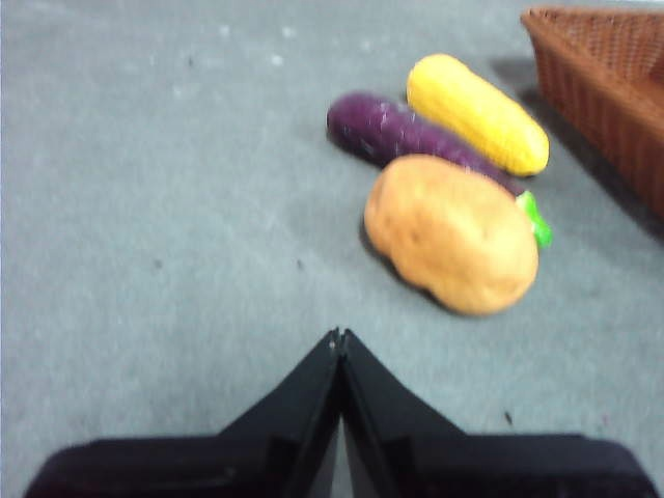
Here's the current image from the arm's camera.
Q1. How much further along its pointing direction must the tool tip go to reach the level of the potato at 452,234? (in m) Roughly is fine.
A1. 0.08 m

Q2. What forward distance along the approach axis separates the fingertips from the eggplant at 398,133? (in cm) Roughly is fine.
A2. 19 cm

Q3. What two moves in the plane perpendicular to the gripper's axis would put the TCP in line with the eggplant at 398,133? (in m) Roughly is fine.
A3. 0.04 m to the right, then 0.04 m up

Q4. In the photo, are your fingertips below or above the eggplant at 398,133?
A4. below

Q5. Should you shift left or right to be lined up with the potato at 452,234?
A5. right

